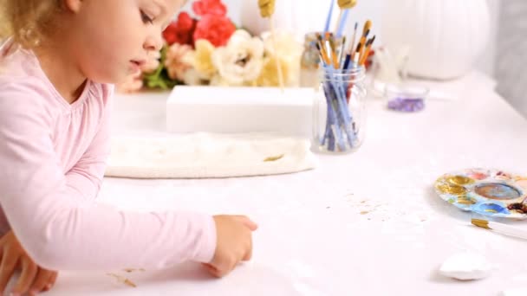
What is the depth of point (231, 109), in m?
1.07
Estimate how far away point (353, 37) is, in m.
1.00
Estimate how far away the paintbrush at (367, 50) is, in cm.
98.5
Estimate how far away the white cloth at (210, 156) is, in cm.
95.0
